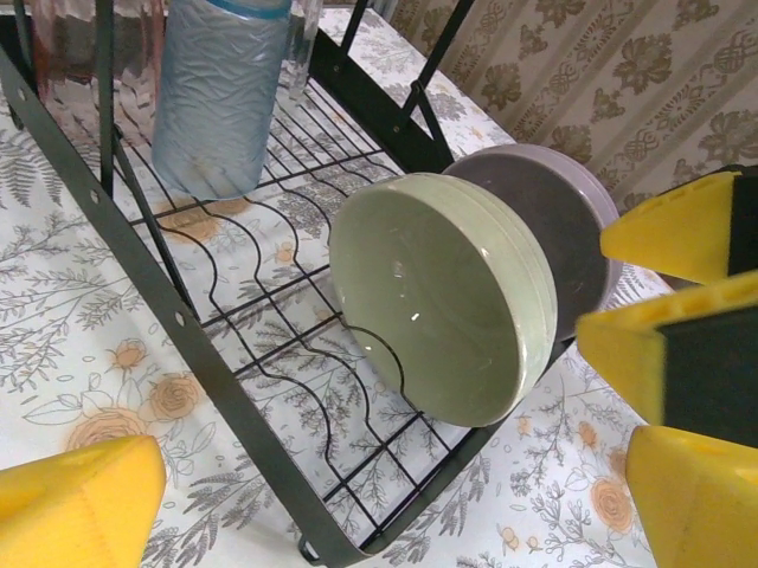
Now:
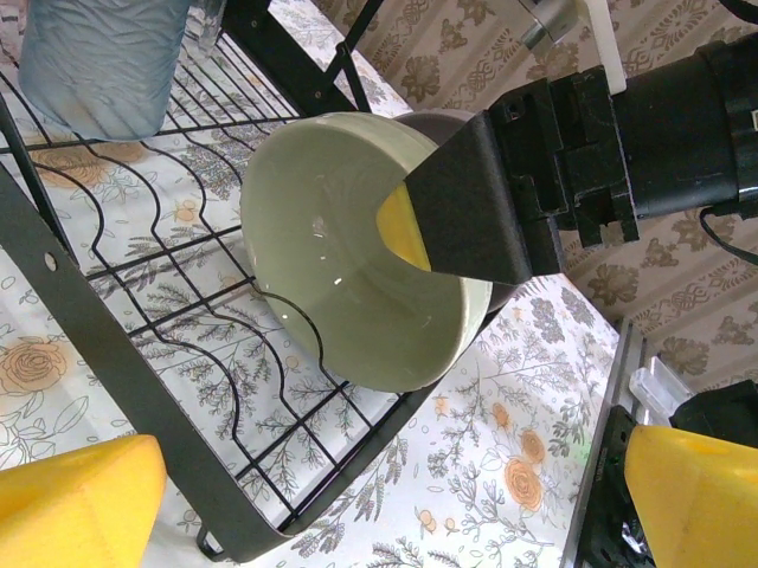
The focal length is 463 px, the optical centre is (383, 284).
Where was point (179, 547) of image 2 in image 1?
[288, 551]
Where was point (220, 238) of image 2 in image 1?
[312, 278]
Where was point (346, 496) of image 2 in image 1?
[431, 511]
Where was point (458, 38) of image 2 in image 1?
[538, 42]
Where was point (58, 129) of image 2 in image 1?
[180, 195]
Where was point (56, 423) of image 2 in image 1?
[193, 444]
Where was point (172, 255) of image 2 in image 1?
[272, 297]
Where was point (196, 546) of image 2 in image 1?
[299, 551]
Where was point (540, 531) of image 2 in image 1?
[630, 555]
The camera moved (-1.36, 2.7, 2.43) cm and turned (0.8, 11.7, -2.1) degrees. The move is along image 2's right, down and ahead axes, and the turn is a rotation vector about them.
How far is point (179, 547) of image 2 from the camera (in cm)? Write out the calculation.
In image 1: (288, 551)
Lens distortion: small
Corrected for the turn = (288, 551) rotated by (-0.8, -11.7, 2.1) degrees = (171, 573)
Parallax in y = 573 - 547 = 26 px
Pixels from centre = 573 - 284 = 289 px
Depth = (focal length × move down - pixels from centre × move ahead) / parallax = (463 × 2.7 - 289 × 2.43) / 26 = (1250.1 - 702.27) / 26 = 547.83 / 26 = 21.1 cm
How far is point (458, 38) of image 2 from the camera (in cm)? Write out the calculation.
In image 1: (538, 42)
Lens distortion: small
Corrected for the turn = (538, 42) rotated by (-0.8, -11.7, 2.1) degrees = (446, 65)
Parallax in y = 65 - 38 = 27 px
Pixels from centre = 65 - 284 = -219 px
Depth = (focal length × move down - pixels from centre × move ahead) / parallax = (463 × 2.7 - (-219) × 2.43) / 27 = (1250.1 - (-532.17)) / 27 = 1782.27 / 27 = 66.0 cm
